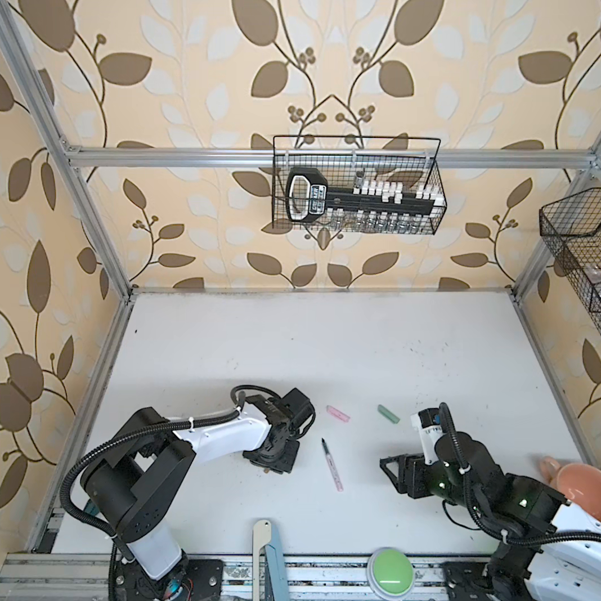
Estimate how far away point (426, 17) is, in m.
0.744
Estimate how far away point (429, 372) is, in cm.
105.4
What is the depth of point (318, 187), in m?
0.831
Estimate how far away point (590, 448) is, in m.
0.964
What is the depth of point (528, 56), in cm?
78.5
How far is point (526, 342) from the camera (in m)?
1.104
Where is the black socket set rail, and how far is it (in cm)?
(309, 196), 84.7 cm
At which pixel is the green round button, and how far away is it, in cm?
(390, 575), 74.1 cm
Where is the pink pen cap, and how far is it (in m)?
(336, 412), 0.966 m
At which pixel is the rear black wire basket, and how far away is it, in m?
(321, 185), 0.825 m
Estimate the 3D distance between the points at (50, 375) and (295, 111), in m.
0.783
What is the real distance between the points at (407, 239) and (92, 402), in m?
0.922
